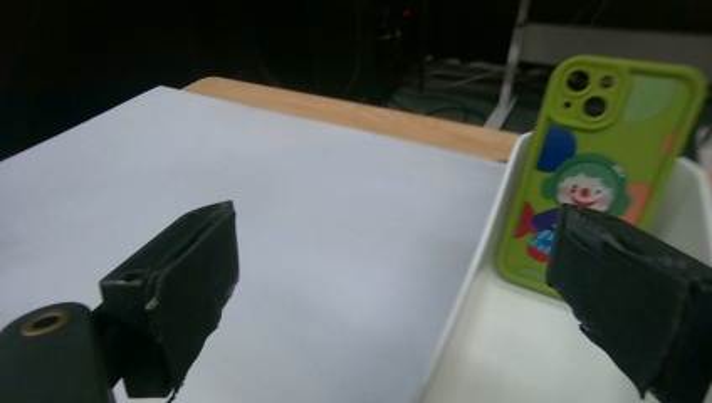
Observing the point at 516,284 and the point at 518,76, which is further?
the point at 518,76

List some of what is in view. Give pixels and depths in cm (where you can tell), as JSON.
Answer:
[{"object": "green phone case", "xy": [598, 163], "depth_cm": 22.1}, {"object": "narrow white tray", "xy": [482, 252]}]

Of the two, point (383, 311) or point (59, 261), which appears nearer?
point (383, 311)

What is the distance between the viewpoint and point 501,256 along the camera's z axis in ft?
0.842

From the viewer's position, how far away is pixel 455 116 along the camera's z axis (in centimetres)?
169.8

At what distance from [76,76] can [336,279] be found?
3.775 ft

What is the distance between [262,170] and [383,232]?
0.160 m

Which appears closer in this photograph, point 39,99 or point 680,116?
point 680,116

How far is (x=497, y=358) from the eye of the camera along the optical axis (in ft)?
0.725

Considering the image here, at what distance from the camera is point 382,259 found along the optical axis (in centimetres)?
29.2

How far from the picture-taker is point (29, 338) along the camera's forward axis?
5.4 cm

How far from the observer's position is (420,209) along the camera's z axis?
334mm

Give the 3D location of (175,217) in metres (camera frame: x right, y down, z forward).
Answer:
(-0.172, 0.016, 0.348)

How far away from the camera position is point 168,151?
0.438 metres

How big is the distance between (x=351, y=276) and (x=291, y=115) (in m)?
0.305

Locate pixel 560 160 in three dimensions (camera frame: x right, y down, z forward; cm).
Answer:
(12.9, -2.5, 23.0)

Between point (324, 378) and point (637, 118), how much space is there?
241 millimetres

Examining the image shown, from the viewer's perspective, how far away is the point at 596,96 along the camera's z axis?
21.4cm
